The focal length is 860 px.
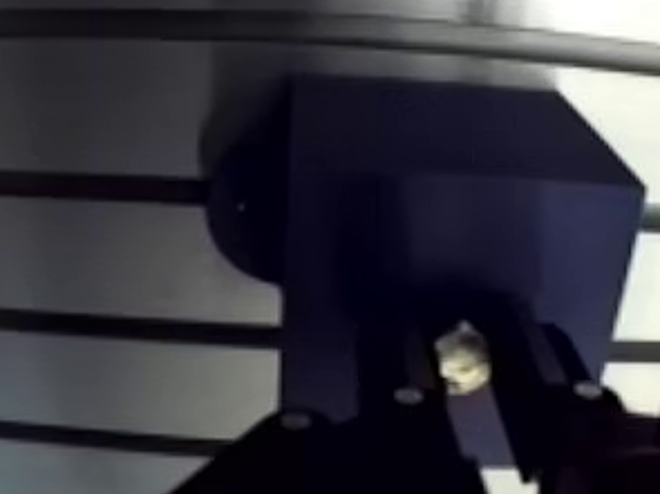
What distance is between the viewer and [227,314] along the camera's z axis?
0.268 metres

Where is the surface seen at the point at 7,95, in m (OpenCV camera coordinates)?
(-0.092, -0.044, 0.232)

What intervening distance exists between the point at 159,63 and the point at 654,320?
17.6 centimetres

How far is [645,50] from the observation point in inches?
9.11

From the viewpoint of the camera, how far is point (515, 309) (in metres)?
0.174

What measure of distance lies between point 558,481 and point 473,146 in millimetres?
82

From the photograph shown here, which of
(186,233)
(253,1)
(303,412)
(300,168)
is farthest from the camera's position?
(186,233)

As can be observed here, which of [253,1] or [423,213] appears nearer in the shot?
[423,213]

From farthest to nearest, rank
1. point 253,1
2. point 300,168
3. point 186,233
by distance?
point 186,233 > point 253,1 > point 300,168

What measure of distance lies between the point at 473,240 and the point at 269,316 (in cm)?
10.6

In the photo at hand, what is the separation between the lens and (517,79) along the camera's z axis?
23.1cm

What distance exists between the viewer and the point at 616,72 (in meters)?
0.230

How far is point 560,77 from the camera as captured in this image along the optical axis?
0.230 m

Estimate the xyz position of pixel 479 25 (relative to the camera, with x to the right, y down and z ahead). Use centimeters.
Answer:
(4.1, -6.0, 22.4)

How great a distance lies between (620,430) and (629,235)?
0.065 meters

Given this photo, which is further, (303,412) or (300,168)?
(300,168)

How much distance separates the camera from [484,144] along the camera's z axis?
19.2 centimetres

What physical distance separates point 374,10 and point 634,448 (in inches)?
5.65

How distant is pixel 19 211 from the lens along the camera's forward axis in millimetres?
251

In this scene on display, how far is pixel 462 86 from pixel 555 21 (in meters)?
0.032

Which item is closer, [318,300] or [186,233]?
[318,300]

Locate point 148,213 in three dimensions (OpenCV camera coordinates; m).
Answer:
(-0.054, -0.010, 0.252)

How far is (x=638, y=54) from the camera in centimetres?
23.2
